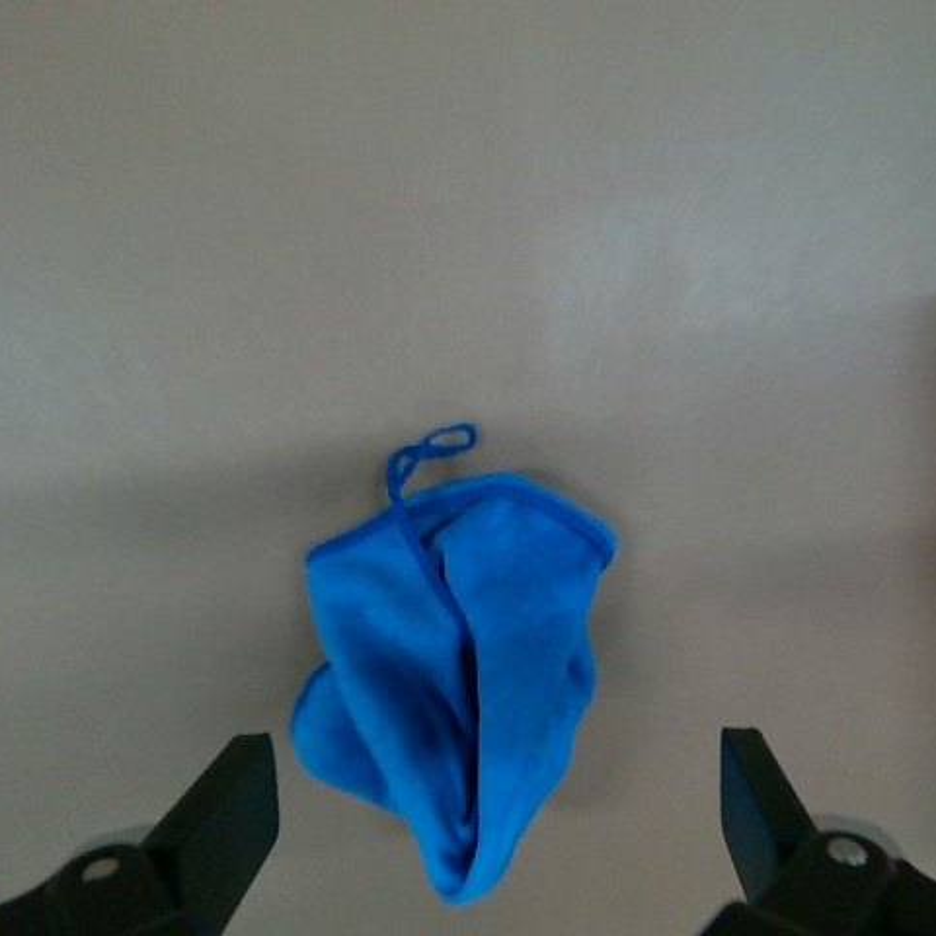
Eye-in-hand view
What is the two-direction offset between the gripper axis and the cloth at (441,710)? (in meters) 0.025 meters left; 0.032 meters down
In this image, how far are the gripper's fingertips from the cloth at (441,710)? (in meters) about 0.097 meters
